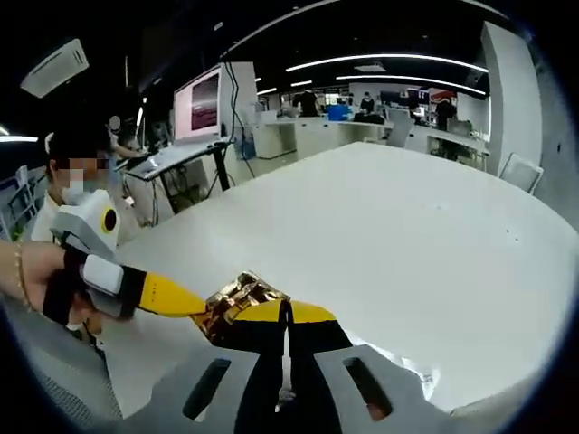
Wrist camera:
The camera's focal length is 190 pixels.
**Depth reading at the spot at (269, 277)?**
Approximately 0.236 m.

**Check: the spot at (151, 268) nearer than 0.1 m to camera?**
No.

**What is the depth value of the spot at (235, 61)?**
Approximately 3.319 m.

